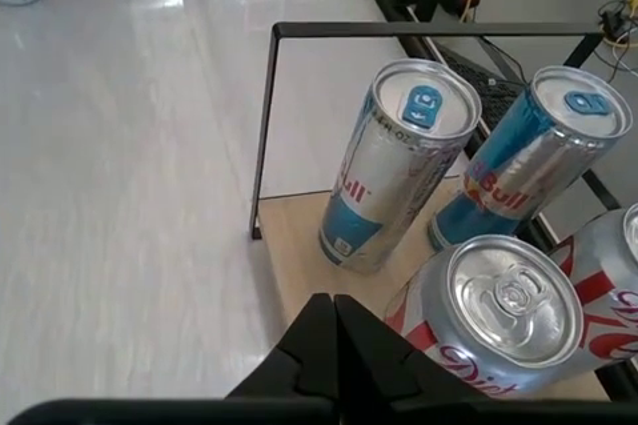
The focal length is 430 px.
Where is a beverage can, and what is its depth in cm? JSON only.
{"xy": [566, 121], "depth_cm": 21.2}
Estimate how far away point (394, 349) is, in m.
0.074
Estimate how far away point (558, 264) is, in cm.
21.3
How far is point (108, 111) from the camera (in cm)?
41.1
